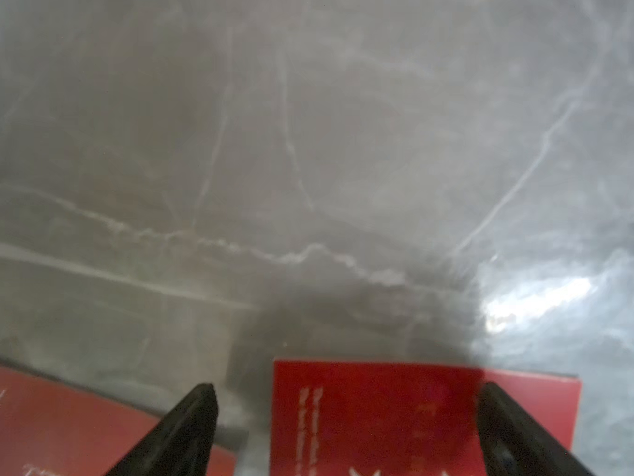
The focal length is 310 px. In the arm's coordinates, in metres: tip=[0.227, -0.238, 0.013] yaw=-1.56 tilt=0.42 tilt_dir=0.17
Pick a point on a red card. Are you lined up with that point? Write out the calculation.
Red card: at (374, 436)
Going straight down, the gripper lands at: (345, 393)
Error right in the picture ≈ 0.010 m
Error up in the picture ≈ -0.014 m
Picture right, in the arm's axes = (cos(yaw), sin(yaw)) = (cos(-1.56), sin(-1.56)) = (0.011, -1.000)
Picture up, in the arm's axes = (-sin(yaw), cos(yaw)) = (1.000, 0.011)
Move = error right × picture right + error up × picture up = 0.010 × (0.011, -1.000) + (-0.014) × (1.000, 0.011) = (-0.014, -0.010) m
Target = tip + move = (0.227, -0.238) + (-0.014, -0.010) = (0.213, -0.248) m
Distance to move = √((-0.014)² + (-0.010)²) = 0.017 m
Lined up (within 0.02 m)? 0.017 < 0.02, so yes
